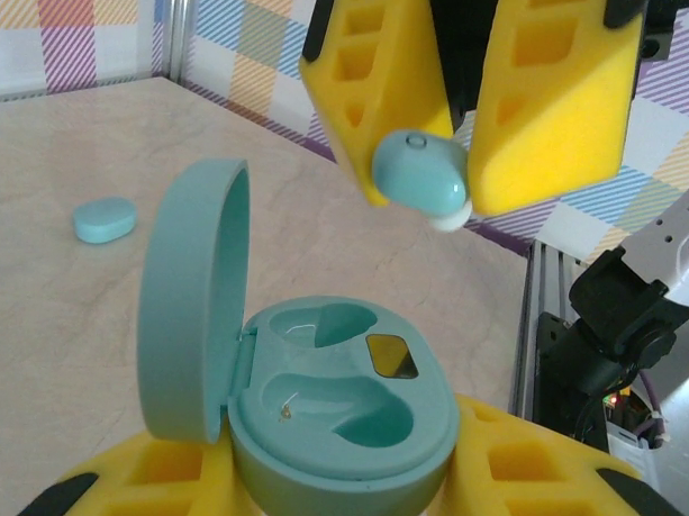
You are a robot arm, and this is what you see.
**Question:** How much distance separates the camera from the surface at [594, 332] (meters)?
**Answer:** Approximately 0.412 meters

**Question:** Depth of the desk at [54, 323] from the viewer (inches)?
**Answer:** Approximately 13.3 inches

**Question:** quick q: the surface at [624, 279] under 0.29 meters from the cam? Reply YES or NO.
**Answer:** NO

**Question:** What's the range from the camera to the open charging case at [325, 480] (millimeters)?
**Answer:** Approximately 59 millimeters

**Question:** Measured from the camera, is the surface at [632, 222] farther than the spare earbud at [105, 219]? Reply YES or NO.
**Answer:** YES

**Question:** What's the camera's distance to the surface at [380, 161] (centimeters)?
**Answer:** Approximately 8.9 centimeters

